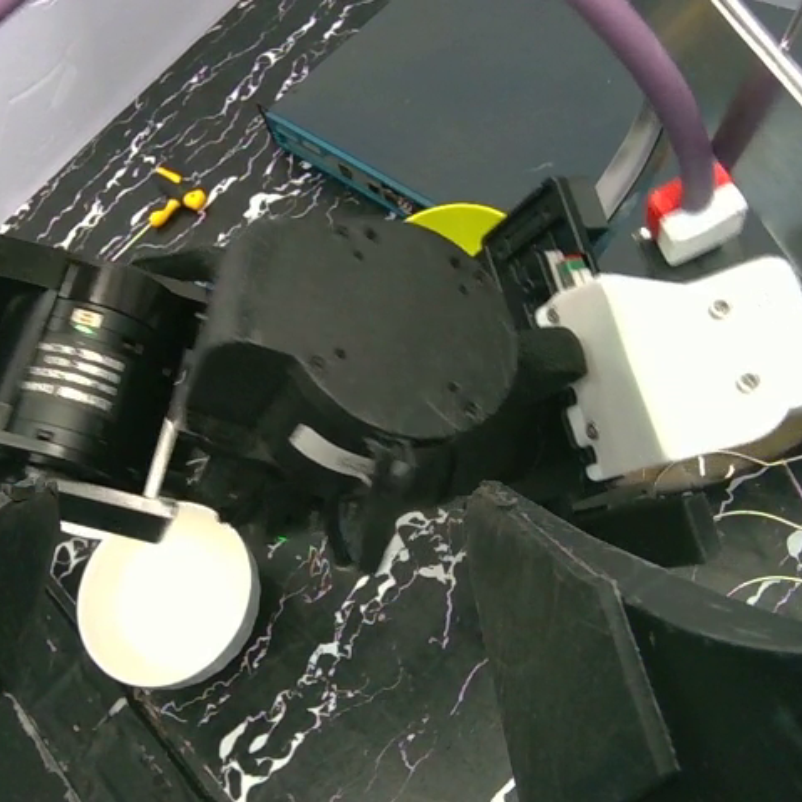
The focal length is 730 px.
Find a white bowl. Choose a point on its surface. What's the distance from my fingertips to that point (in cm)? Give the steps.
Where the fingertips would meet: at (255, 495), depth ≈ 14.9 cm
White bowl: at (171, 605), depth ≈ 46.5 cm
Forward = object depth − fingertip depth = 46.5 − 14.9 = 31.6 cm
Right of the fingertips ≈ -7.1 cm
Down from the fingertips ≈ 10.8 cm
Distance = √(forward² + right² + down²) = √(31.6² + (-7.1)² + 10.8²) = 34.1 cm
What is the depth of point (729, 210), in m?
0.178
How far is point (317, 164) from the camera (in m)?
0.664
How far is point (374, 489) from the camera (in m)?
0.181
